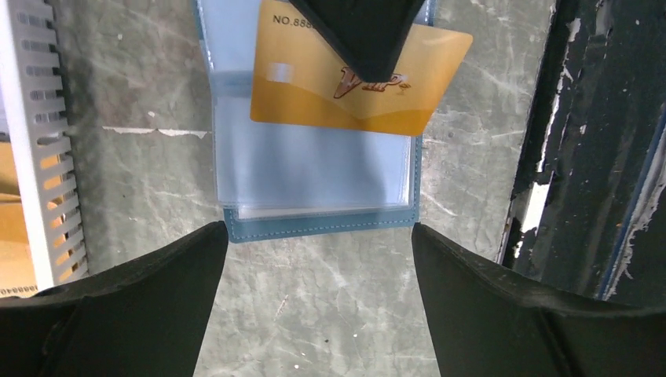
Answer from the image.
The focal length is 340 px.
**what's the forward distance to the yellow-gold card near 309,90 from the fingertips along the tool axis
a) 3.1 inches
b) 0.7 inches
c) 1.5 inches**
c

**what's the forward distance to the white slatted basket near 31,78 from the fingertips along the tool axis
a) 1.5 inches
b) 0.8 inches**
a

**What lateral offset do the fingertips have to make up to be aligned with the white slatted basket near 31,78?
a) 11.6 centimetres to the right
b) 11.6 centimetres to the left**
b

